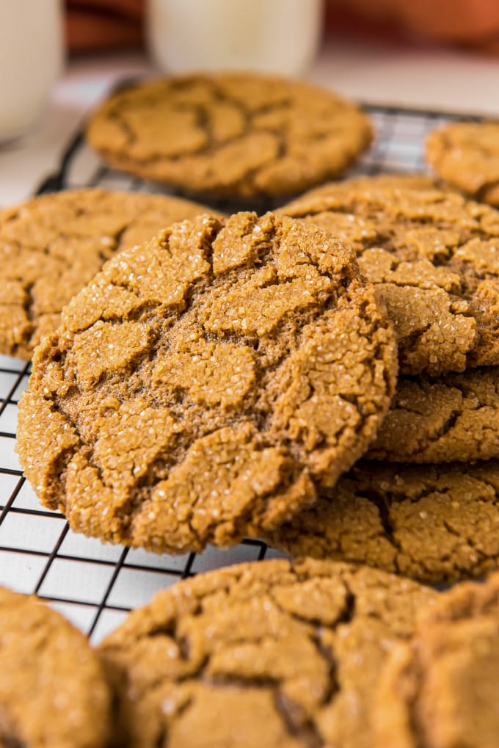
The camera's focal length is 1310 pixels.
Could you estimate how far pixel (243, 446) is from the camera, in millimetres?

249 millimetres

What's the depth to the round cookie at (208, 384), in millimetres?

257 millimetres

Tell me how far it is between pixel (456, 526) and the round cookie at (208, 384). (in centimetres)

5.5 centimetres

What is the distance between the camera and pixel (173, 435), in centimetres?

25.4 centimetres

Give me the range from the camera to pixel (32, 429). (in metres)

0.266 metres

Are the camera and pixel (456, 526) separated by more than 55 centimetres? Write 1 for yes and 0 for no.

0

